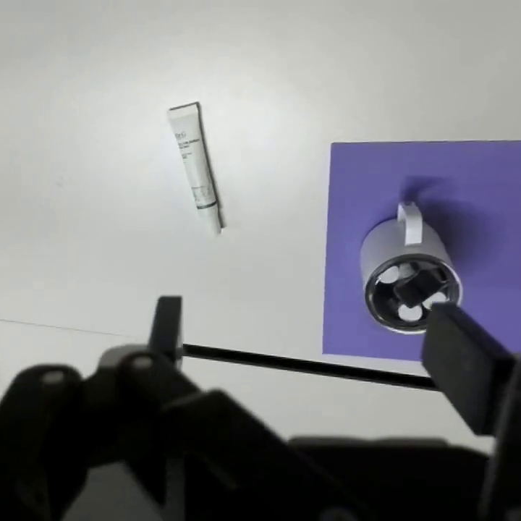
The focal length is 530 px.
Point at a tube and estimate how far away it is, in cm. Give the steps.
Pixel: (193, 155)
Endpoints: (182, 105), (207, 227)
Apparent size = sqrt((207 - 182)^2 + (227 - 105)^2) = 125 px
Physical size: about 13.3 cm
Distance = focal length * physical size / apparent size = 530 * 13.3 / 125 = 56.4 cm
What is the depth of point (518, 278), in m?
0.562
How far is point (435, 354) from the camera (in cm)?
15.8
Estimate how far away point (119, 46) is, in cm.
54.8
